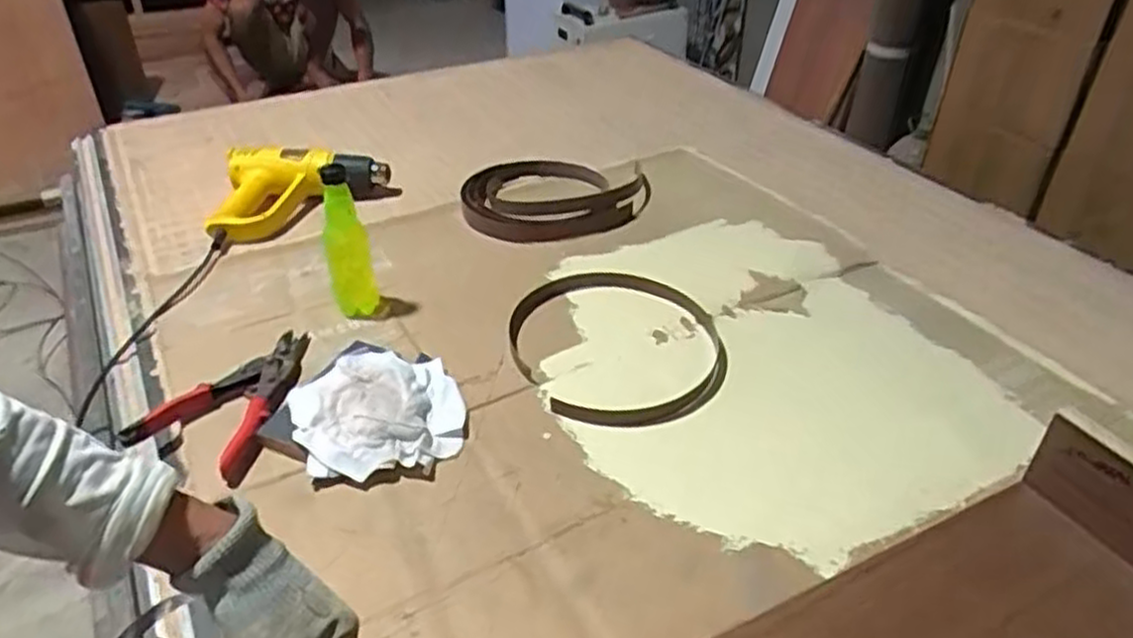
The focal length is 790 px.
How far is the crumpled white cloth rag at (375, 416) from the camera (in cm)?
86.1
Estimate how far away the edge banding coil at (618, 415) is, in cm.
95.6
